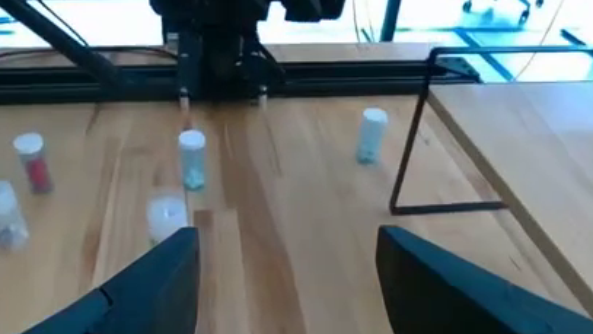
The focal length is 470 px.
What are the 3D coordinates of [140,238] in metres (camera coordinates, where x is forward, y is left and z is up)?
(0.434, 0.147, -0.067)

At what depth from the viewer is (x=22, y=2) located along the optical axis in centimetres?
52.2

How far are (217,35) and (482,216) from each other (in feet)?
1.245

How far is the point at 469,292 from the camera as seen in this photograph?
0.075 meters

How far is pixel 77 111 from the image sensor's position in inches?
23.13

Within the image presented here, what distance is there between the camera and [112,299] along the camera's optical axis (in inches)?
2.67

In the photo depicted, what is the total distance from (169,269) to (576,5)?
3984mm

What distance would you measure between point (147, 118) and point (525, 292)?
568mm

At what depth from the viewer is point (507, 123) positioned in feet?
1.226

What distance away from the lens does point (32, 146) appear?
0.434 metres

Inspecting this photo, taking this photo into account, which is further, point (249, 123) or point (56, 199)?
point (249, 123)

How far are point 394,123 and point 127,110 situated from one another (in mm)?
350

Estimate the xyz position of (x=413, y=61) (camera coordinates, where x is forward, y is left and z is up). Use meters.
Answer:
(0.749, -0.177, 0.162)

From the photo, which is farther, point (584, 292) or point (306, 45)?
point (306, 45)

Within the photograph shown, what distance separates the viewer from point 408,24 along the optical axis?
309.6 cm

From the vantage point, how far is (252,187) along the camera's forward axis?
0.508 m

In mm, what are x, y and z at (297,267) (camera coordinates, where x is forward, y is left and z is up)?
(429, 0, -91)

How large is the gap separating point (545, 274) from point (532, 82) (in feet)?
0.576

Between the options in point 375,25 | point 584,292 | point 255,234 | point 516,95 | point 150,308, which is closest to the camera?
point 150,308

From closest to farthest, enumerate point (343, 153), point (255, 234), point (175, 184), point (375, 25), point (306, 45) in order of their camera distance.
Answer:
point (255, 234), point (175, 184), point (343, 153), point (306, 45), point (375, 25)

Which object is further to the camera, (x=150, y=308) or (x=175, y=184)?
(x=175, y=184)

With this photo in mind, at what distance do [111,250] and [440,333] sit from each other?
0.393 m

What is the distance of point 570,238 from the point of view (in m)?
0.279
